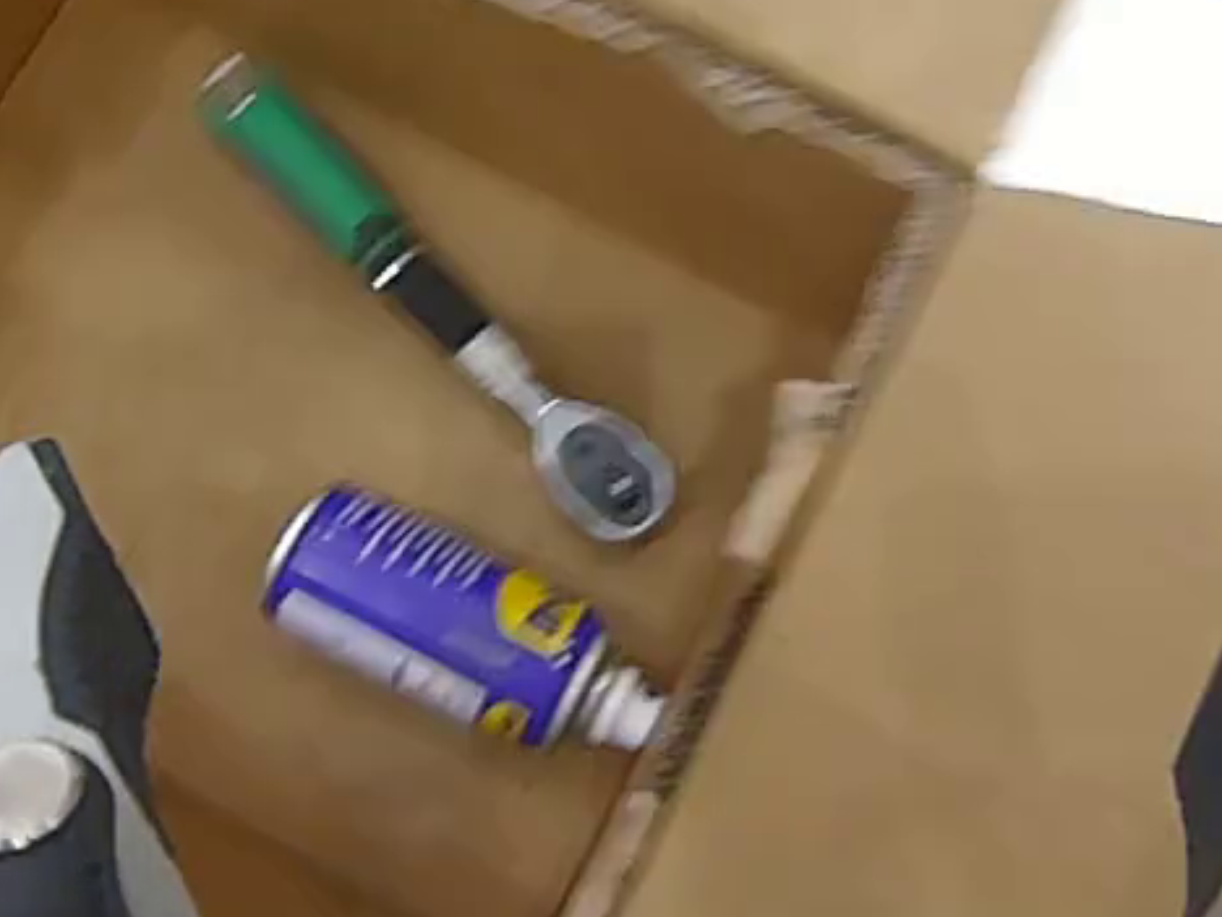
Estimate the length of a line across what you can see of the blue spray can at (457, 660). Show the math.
True size: about 4.4 cm
Edge pixels: (430, 713), (507, 564)
Apparent size = sqrt((507 - 430)^2 + (713 - 564)^2) = 168 px
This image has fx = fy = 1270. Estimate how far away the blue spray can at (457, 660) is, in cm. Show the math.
Distance from the camera = focal length * true size / apparent size = 1270 * 4.4 / 168 = 33.3 cm
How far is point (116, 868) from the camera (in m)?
0.080
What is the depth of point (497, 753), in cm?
38.0
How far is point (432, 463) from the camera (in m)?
0.398
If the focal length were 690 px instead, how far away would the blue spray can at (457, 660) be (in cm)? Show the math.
Distance from the camera = focal length * true size / apparent size = 690 * 4.4 / 168 = 18.1 cm
